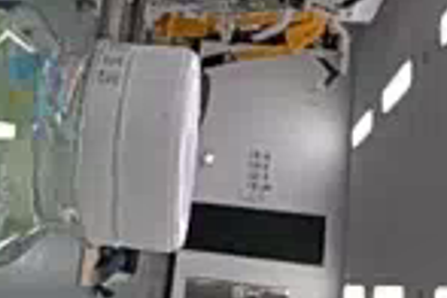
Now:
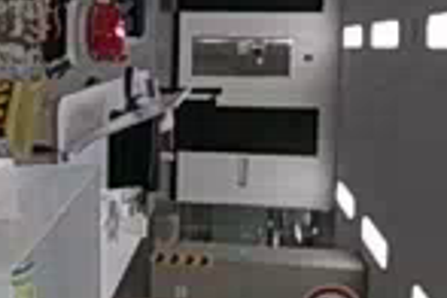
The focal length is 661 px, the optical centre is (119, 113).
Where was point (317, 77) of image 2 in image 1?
out of view
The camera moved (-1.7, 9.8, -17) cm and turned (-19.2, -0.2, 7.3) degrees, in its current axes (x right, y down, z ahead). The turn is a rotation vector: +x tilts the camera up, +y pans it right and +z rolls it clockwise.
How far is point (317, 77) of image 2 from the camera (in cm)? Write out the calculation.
Match in image 1: out of view, so can't triangulate
Depth by eye ≈ 765.8 cm
